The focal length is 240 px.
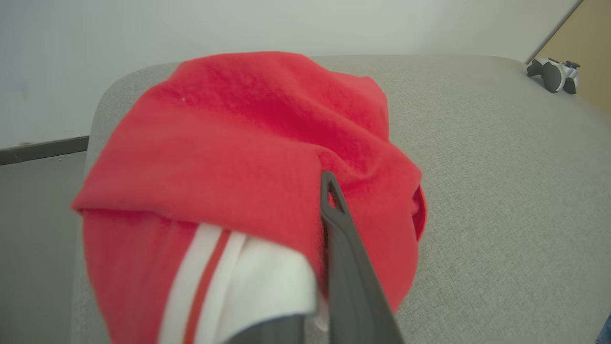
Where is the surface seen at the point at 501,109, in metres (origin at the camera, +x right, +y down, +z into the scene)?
(0.296, -0.092, 0.353)

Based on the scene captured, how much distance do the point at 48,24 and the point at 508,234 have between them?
2.493ft

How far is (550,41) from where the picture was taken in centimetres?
115.0

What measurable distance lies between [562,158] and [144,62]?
778mm

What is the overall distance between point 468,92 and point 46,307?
81.1cm

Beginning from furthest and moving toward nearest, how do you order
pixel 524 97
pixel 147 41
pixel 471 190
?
pixel 147 41 → pixel 524 97 → pixel 471 190

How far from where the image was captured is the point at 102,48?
469 millimetres

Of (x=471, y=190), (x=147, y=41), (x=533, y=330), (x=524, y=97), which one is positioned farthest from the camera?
(x=147, y=41)

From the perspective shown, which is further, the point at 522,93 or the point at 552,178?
the point at 522,93

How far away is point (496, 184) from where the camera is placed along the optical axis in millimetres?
258

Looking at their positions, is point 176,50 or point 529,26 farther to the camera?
point 529,26

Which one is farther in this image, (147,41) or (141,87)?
(147,41)

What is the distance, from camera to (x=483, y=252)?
20.5 cm

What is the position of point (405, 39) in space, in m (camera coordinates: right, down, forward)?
(0.335, -0.439, 0.791)

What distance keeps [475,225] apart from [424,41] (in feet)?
2.735

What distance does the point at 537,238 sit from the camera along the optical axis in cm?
22.5

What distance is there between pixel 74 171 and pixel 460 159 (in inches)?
31.36

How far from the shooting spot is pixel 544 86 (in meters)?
0.441

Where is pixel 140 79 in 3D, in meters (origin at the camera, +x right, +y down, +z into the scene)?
(-0.197, -0.108, 0.276)

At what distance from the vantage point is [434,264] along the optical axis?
0.189 m

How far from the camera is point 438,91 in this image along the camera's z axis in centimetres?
34.7

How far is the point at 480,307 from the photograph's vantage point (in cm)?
17.5

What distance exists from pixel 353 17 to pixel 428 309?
715mm
